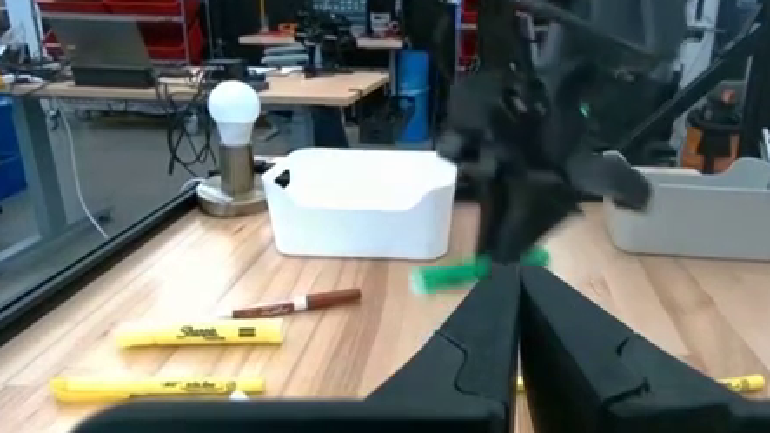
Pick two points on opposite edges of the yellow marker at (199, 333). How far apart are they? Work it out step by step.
True size ≈ 12.8 cm
Edge pixels: (118, 335), (282, 331)
Size in pixels = √((282 − 118)² + (335 − 331)²) = 164 px
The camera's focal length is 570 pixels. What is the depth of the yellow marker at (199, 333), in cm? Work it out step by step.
Distance = focal length × true size / size in pixels = 570 × 12.8 / 164 = 44.5 cm
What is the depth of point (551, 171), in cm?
38.1
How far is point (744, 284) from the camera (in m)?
0.55
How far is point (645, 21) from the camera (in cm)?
34.4
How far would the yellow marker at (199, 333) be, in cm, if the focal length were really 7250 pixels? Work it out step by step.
Distance = focal length × true size / size in pixels = 7250 × 12.8 / 164 = 565.9 cm
